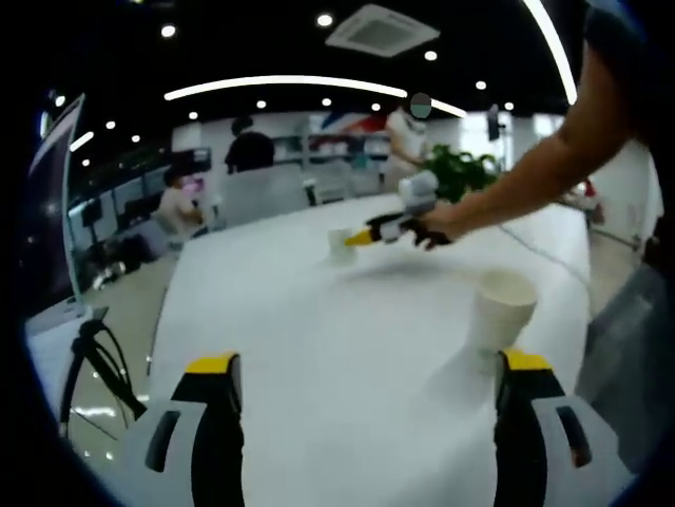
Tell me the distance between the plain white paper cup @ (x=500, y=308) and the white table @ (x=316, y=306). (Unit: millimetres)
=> 278
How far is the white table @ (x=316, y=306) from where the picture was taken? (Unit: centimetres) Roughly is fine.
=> 36
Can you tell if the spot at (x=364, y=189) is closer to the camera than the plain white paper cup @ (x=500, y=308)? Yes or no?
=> no
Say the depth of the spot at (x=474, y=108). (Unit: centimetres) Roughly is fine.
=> 452
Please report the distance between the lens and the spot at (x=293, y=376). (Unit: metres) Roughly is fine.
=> 0.23
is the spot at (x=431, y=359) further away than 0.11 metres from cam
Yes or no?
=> yes
